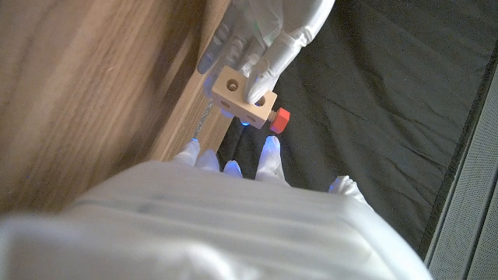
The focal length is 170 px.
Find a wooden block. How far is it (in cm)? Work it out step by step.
Position in the image: (229, 86)
Opposite edges: (215, 82), (269, 113)
Size in pixels = √((269 - 215)² + (113 - 82)²) = 62 px
Real size ≈ 6.1 cm
Depth = focal length × real size / size in pixels = 170 × 6.1 / 62 = 16.7 cm
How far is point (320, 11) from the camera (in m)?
0.139
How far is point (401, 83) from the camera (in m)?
0.668
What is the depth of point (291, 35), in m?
0.147
